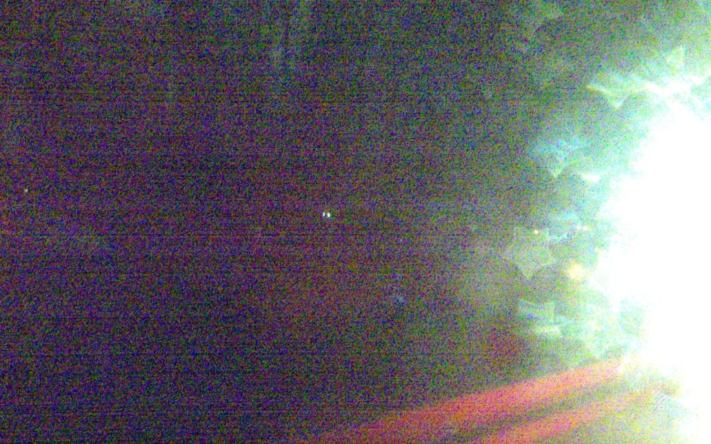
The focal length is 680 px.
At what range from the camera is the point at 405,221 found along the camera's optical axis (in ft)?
21.4

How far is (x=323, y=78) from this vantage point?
6.49 metres

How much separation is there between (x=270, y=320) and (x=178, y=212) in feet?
3.59

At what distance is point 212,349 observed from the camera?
26898 mm

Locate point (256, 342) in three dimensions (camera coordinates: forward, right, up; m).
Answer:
(21.57, -3.19, -3.69)

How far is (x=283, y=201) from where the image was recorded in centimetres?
600

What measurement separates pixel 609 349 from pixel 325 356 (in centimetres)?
1677

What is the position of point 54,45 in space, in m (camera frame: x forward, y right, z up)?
(4.73, -2.14, 1.20)

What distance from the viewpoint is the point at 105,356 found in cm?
1717

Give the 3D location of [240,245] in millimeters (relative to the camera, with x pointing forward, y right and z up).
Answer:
(5035, -863, -169)

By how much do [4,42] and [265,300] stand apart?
9.70ft

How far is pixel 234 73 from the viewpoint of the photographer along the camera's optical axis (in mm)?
6399

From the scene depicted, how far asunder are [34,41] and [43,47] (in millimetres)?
168

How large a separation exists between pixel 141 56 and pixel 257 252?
165 cm

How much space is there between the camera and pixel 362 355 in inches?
1003

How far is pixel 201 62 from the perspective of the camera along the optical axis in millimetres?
5289

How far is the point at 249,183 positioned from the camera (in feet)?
17.8
